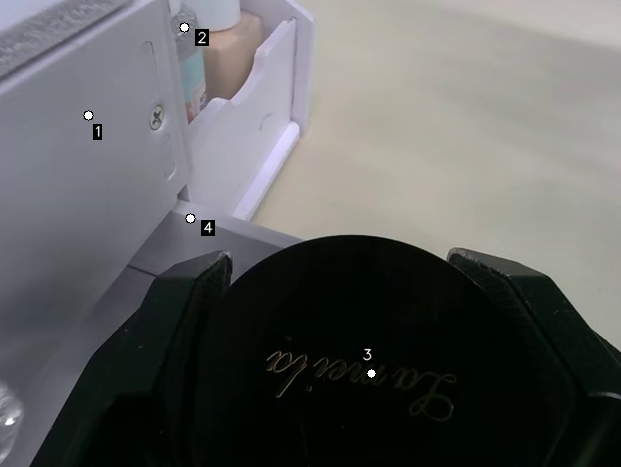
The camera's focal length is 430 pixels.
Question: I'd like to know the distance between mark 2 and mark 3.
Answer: 5.2 inches

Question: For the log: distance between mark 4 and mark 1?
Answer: About 1.8 inches, straight-line.

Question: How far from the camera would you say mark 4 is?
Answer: 4.7 inches from the camera.

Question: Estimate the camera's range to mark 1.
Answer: That's 3.1 inches.

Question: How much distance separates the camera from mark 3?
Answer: Somewhere near 2.6 inches.

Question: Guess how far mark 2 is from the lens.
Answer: About 5.7 inches.

